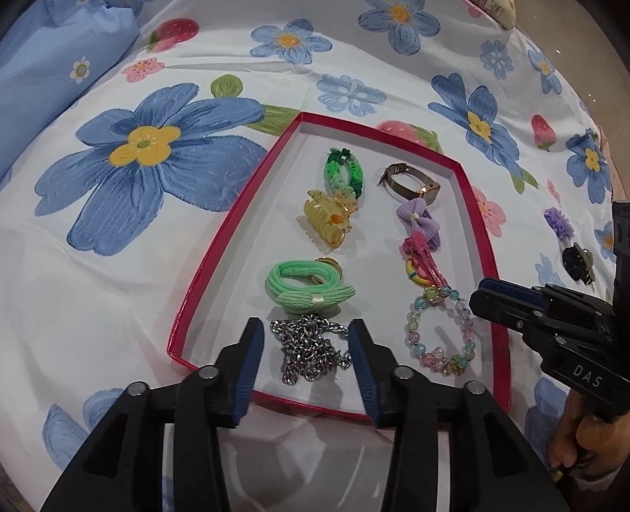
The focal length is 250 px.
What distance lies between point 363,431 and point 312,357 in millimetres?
53

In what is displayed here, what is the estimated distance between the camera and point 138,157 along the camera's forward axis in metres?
0.193

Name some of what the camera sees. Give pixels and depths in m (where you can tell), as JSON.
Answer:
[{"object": "pink hair clip", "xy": [422, 259], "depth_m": 0.187}, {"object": "purple bow hair tie", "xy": [419, 220]}, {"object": "black hair clip", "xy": [577, 261]}, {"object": "shallow red-rimmed tray", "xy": [235, 221], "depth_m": 0.166}, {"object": "pastel beaded bracelet", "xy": [439, 329]}, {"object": "white bedsheet", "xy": [113, 302], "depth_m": 0.119}]

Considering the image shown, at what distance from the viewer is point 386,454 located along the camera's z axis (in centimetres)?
10.2

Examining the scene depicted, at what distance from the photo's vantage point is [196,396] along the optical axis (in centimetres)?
6.3

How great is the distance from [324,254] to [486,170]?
33.2cm

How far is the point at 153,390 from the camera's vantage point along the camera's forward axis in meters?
0.067

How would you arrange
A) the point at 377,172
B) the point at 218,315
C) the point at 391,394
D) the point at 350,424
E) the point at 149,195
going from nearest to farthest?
the point at 391,394 → the point at 350,424 → the point at 218,315 → the point at 149,195 → the point at 377,172

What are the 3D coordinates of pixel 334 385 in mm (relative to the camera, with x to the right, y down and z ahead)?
(12, 75, 132)

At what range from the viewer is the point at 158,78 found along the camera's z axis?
0.867ft

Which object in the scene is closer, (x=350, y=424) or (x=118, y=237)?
(x=350, y=424)

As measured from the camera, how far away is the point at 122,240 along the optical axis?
0.474ft

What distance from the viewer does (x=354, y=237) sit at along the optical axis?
7.85 inches

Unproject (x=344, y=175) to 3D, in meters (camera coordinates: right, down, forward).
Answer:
(0.029, -0.079, 0.236)

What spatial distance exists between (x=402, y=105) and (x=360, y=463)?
460 millimetres

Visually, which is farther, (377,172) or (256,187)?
(377,172)

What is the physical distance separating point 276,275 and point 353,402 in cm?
9.2

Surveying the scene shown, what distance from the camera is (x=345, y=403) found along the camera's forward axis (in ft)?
0.414
